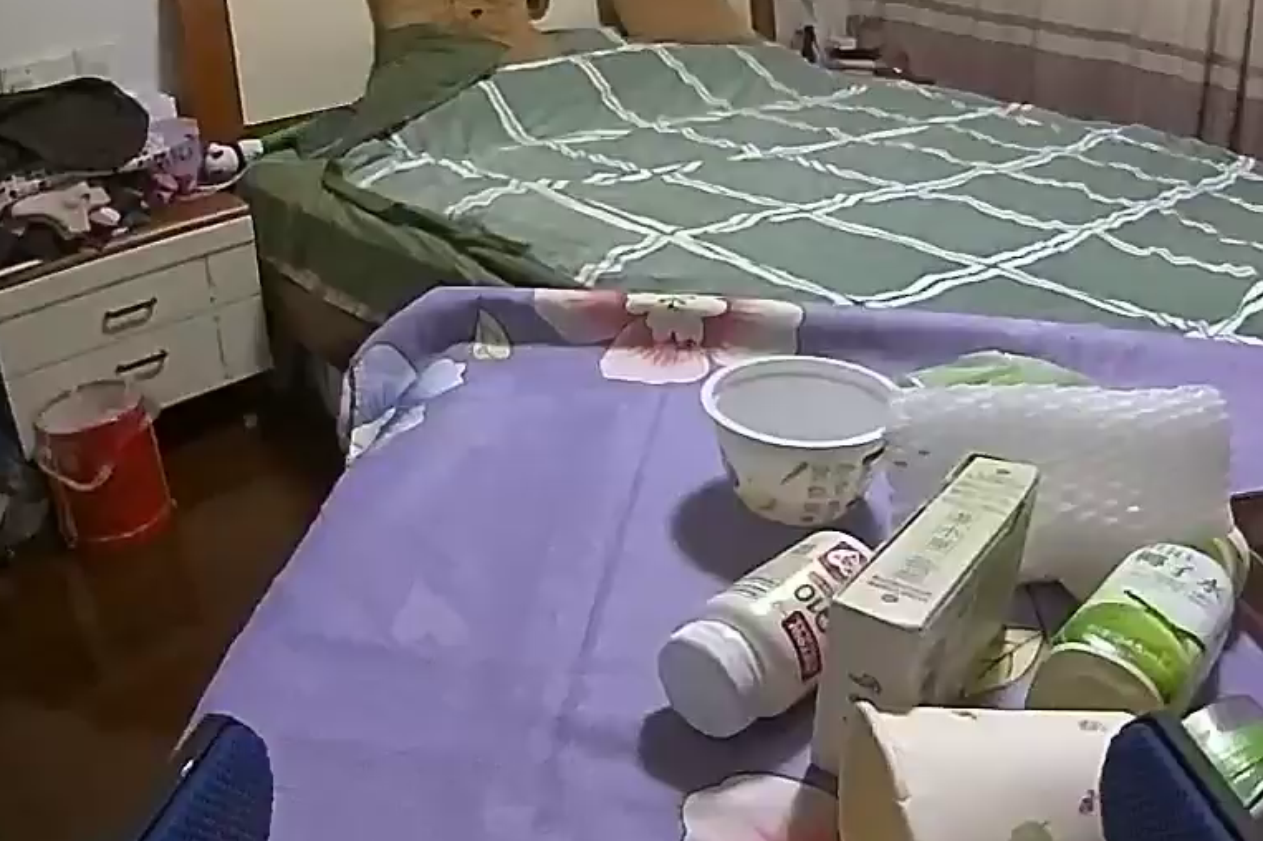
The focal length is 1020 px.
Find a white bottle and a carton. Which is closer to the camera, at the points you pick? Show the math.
White bottle: pixel (740, 663), depth ≈ 32.6 cm
Carton: pixel (914, 618), depth ≈ 29.0 cm
Depths: 29.0 < 32.6
Closer: carton
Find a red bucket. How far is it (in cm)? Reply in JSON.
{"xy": [96, 439], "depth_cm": 158.5}
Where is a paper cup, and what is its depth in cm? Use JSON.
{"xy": [970, 820], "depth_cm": 24.8}
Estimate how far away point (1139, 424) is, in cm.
38.4
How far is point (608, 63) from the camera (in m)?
2.320
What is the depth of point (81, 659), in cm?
142.3
